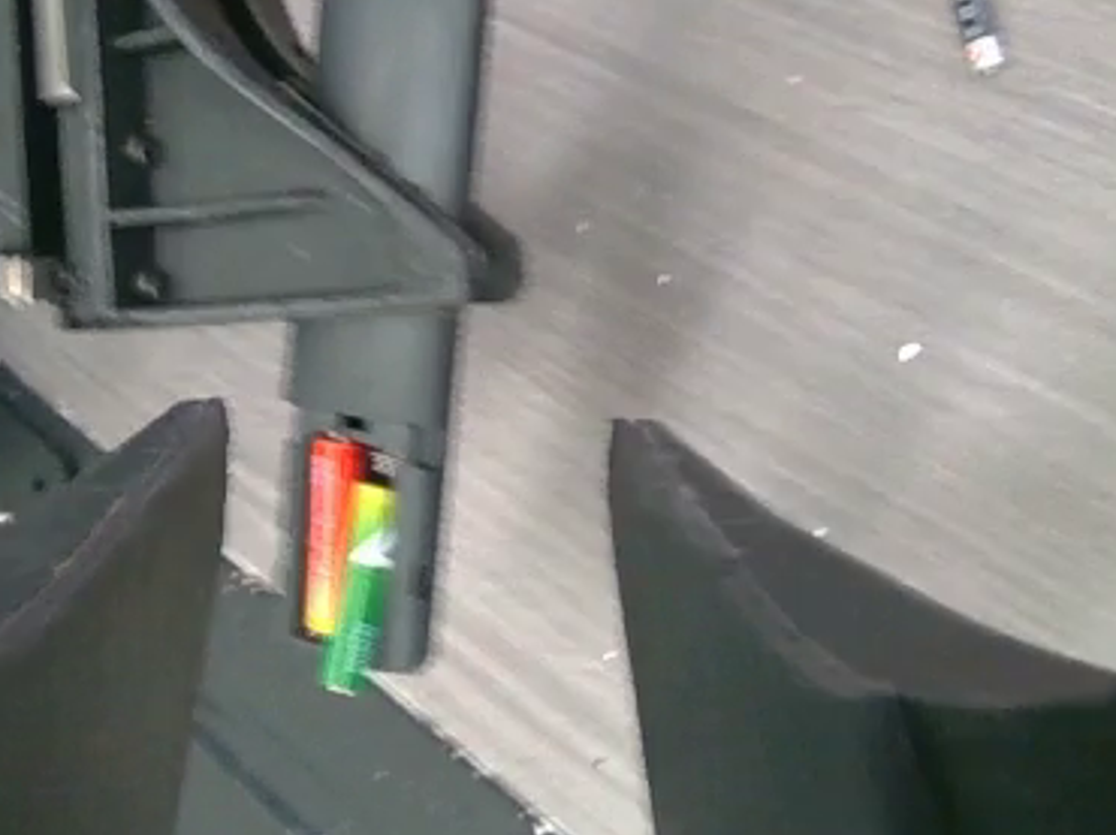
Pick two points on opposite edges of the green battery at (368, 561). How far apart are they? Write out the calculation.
True size ≈ 4.3 cm
Endpoints: (343, 690), (383, 486)
Size in pixels = √((383 - 343)² + (690 - 486)²) = 208 px
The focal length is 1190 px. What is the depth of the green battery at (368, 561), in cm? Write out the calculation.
Depth = focal length × true size / size in pixels = 1190 × 4.3 / 208 = 24.6 cm
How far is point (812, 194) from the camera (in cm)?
37.8
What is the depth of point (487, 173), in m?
0.43
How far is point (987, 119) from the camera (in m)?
0.36
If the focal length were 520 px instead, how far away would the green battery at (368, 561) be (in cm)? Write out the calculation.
Depth = focal length × true size / size in pixels = 520 × 4.3 / 208 = 10.8 cm
